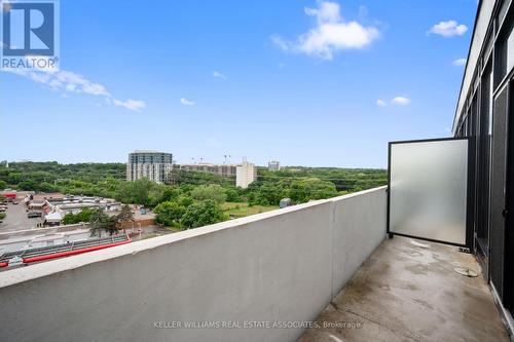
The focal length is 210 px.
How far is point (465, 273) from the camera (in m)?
2.715
